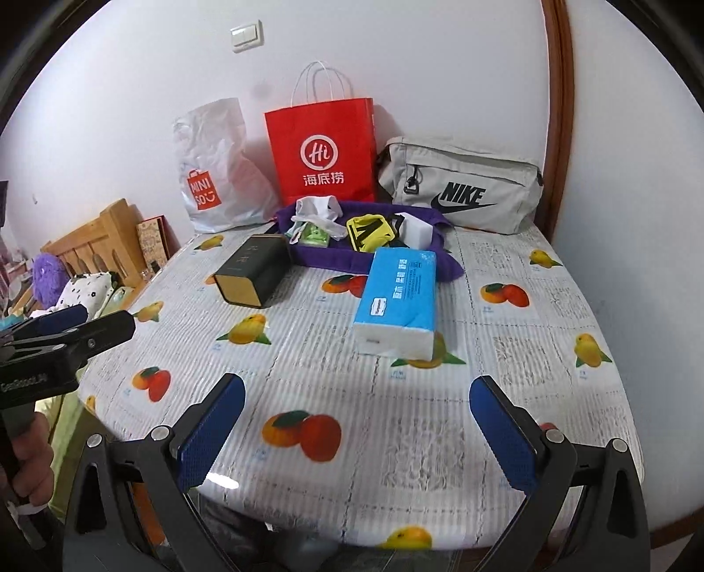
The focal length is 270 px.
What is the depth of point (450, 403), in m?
0.264
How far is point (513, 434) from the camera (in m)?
0.069
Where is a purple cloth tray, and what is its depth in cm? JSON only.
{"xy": [341, 257], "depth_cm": 44.1}
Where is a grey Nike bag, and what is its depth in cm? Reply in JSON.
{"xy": [482, 189], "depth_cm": 48.8}
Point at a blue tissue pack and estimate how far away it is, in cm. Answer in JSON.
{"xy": [394, 320], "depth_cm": 28.6}
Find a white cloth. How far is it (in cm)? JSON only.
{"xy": [321, 211], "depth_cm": 56.8}
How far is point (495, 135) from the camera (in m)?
0.552
